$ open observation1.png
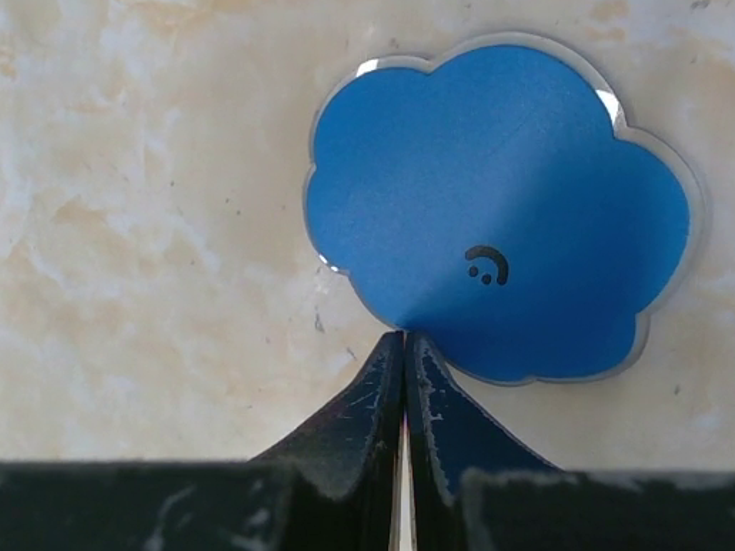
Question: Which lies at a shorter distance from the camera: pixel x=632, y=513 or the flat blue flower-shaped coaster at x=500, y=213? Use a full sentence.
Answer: Of the two, pixel x=632, y=513 and the flat blue flower-shaped coaster at x=500, y=213, the one nearest the camera is pixel x=632, y=513.

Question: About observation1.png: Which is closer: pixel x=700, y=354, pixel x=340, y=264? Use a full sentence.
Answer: Of pixel x=700, y=354 and pixel x=340, y=264, nearest the camera position is pixel x=700, y=354.

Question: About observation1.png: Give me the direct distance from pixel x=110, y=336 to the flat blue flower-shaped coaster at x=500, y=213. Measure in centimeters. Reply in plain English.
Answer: Straight-line distance, pixel x=110, y=336 to the flat blue flower-shaped coaster at x=500, y=213: 13.5cm.

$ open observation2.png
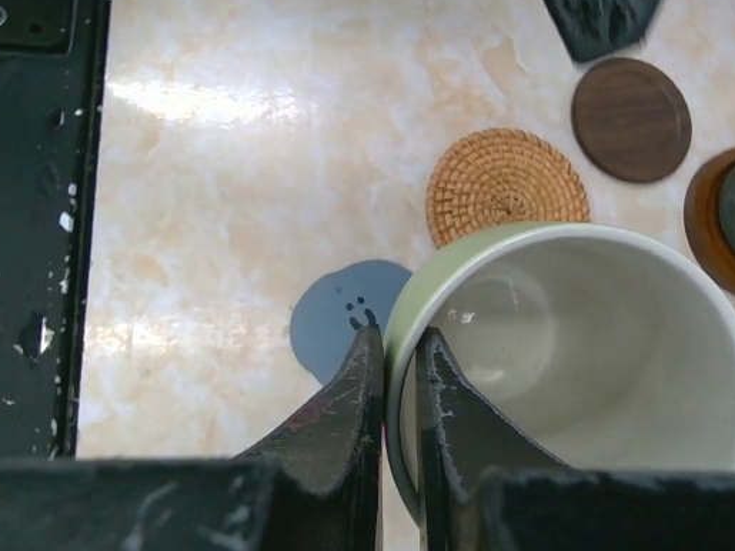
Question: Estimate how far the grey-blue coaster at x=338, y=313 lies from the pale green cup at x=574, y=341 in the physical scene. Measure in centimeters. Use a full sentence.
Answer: The 3D distance between the pale green cup at x=574, y=341 and the grey-blue coaster at x=338, y=313 comes to 20.1cm.

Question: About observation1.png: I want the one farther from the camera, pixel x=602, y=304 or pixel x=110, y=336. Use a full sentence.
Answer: Looking at pixel x=602, y=304 and pixel x=110, y=336, the one further back is pixel x=110, y=336.

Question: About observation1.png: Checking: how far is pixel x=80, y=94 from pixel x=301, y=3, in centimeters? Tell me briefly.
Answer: Straight-line distance, pixel x=80, y=94 to pixel x=301, y=3: 7.8cm.

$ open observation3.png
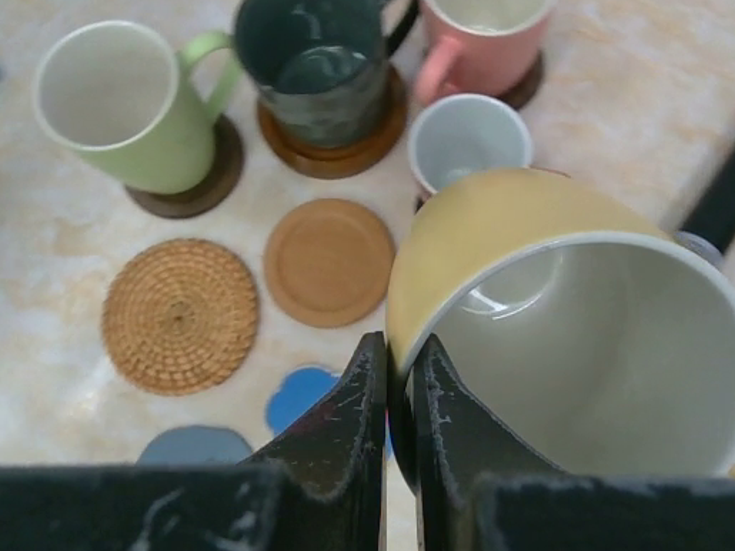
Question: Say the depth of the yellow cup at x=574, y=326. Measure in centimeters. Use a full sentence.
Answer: The range from the camera to the yellow cup at x=574, y=326 is 18.5cm.

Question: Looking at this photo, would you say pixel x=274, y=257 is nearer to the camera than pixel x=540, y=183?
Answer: No.

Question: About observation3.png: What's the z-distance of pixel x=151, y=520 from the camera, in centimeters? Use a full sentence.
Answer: The distance from the camera to pixel x=151, y=520 is 3.3cm.

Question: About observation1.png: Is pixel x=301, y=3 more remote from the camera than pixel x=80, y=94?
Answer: No.

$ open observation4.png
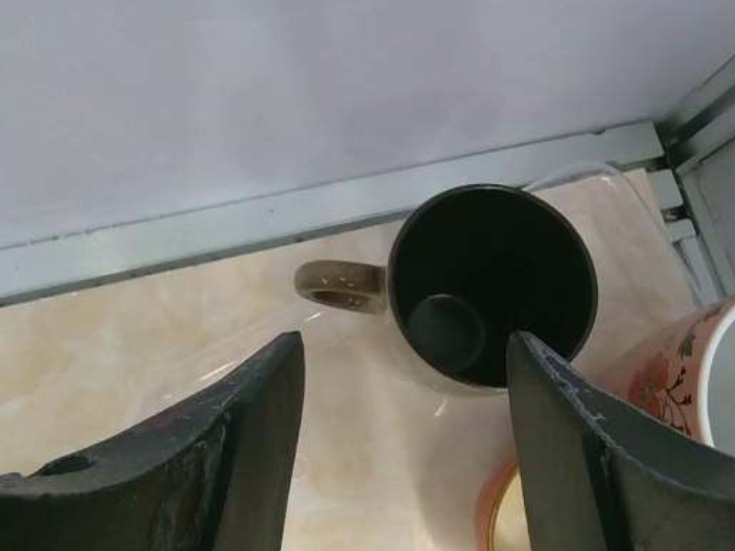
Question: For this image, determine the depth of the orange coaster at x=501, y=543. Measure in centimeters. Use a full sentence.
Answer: The orange coaster at x=501, y=543 appears at a camera distance of 20.1cm.

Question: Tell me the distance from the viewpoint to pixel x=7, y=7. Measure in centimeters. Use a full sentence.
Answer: Along the camera's viewing axis, pixel x=7, y=7 is 15.2cm out.

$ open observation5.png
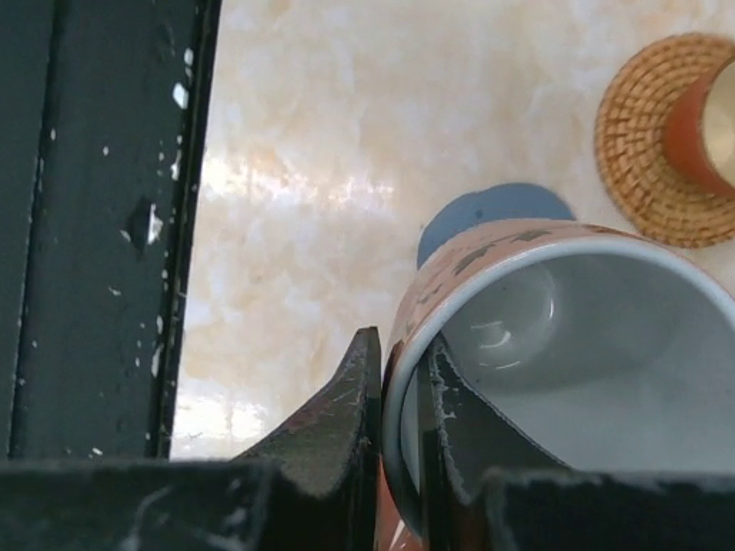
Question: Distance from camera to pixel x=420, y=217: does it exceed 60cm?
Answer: No.

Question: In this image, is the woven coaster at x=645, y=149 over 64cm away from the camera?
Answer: No.

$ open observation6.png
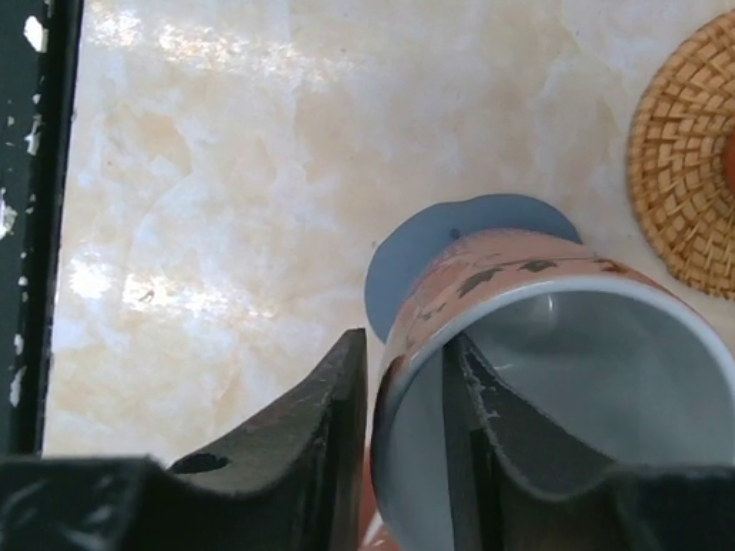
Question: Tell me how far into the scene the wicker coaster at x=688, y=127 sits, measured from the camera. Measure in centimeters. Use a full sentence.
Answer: Measured from the camera, the wicker coaster at x=688, y=127 is 20.5cm away.

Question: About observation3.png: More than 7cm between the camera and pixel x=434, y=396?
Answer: Yes.

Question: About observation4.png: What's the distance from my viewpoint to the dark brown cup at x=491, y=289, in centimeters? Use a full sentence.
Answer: The range from the camera to the dark brown cup at x=491, y=289 is 25.4cm.

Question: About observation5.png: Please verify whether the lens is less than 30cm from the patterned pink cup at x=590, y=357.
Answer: Yes.

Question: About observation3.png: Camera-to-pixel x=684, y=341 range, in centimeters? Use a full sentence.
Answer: Pixel x=684, y=341 sits 14.8cm from the camera.

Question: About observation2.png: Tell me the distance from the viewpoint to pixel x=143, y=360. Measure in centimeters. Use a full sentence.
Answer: Pixel x=143, y=360 has a depth from the camera of 34.3cm.

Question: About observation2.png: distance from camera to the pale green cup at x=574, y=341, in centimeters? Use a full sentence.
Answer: The estimated depth of the pale green cup at x=574, y=341 from the camera is 17.2cm.

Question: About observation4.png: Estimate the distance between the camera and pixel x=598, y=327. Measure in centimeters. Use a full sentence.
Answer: Pixel x=598, y=327 appears at a camera distance of 28.2cm.

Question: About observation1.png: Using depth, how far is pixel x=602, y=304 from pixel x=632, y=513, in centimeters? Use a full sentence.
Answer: The actual distance between pixel x=602, y=304 and pixel x=632, y=513 is close to 10.2cm.

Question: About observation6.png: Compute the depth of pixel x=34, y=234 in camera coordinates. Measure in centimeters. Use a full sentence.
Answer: Pixel x=34, y=234 appears at a camera distance of 22.4cm.

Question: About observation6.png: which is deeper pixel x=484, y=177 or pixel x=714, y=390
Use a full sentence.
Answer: When pixel x=484, y=177 and pixel x=714, y=390 are compared by camera distance, the farther is pixel x=484, y=177.

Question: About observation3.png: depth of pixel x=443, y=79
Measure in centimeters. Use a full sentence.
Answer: The distance from the camera to pixel x=443, y=79 is 35.7cm.

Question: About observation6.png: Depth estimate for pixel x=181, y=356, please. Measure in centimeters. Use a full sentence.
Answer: Pixel x=181, y=356 lies at roughly 23.6cm from the camera.

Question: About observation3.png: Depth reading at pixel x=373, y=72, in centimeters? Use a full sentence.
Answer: Looking through the camera, pixel x=373, y=72 is about 36.7cm away.

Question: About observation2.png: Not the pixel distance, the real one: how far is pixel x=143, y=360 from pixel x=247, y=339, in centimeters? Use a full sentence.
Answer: The distance of pixel x=143, y=360 from pixel x=247, y=339 is about 5.5cm.

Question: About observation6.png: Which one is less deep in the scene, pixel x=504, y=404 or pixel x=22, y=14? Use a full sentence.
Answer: Of pixel x=504, y=404 and pixel x=22, y=14, the lower depth value goes to pixel x=504, y=404.

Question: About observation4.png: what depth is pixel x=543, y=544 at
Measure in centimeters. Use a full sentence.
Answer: Pixel x=543, y=544 is at a depth of 10.8cm.

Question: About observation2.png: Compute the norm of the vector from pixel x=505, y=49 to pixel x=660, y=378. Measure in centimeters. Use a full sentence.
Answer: As the crow flies, pixel x=505, y=49 to pixel x=660, y=378 is 31.0cm.

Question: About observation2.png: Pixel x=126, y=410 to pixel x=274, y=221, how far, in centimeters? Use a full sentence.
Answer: As the crow flies, pixel x=126, y=410 to pixel x=274, y=221 is 12.8cm.

